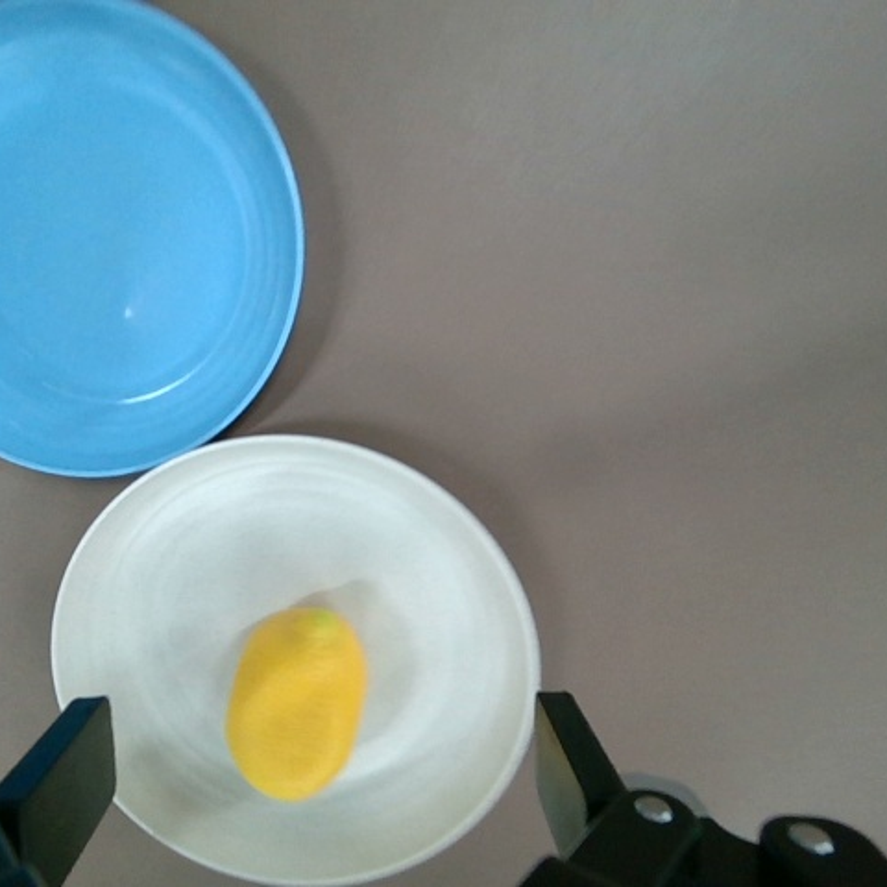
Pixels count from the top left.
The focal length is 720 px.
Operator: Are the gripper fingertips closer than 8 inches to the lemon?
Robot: Yes.
